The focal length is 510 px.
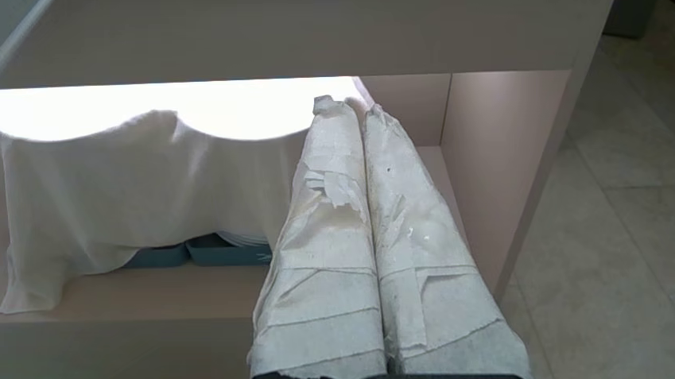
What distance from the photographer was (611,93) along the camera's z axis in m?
1.734

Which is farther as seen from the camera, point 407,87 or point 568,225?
point 568,225

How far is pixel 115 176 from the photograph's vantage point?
65.2 cm

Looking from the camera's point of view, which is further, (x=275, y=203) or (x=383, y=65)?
(x=275, y=203)

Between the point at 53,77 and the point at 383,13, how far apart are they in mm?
288

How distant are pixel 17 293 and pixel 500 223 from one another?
0.682 meters

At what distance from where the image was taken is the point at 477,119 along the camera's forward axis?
739mm

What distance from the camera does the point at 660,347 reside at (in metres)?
1.144

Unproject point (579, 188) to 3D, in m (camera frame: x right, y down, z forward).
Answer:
(0.666, -0.005, 1.453)

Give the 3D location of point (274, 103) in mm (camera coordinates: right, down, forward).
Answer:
(-80, -109, 643)

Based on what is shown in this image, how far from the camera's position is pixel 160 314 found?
0.729 meters

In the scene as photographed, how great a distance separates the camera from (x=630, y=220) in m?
1.375

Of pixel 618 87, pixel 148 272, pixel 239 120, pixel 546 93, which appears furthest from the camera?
pixel 618 87

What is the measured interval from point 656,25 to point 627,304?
134.5 centimetres

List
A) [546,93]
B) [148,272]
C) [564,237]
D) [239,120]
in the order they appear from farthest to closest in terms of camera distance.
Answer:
[564,237]
[148,272]
[239,120]
[546,93]

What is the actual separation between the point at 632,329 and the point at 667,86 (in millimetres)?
1003

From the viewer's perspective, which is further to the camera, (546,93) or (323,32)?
(546,93)

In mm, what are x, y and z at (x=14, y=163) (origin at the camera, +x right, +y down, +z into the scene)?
(-412, -34, 638)

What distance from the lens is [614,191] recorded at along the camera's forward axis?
144.5cm

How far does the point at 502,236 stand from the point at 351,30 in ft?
1.189

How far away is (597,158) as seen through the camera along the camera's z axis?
1.532 m

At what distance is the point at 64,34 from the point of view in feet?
1.317

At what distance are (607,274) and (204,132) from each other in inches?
41.92
